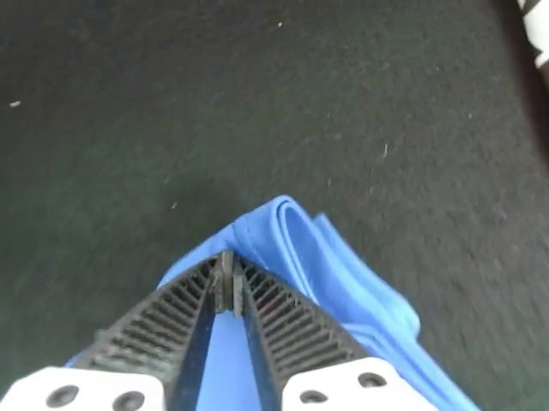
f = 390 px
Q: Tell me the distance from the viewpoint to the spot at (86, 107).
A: 5.9 inches
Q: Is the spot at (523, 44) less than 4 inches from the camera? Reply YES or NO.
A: NO
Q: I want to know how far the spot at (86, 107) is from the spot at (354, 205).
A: 4.3 inches
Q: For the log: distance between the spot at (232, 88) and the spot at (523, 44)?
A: 4.4 inches
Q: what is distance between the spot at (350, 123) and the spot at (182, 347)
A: 3.9 inches
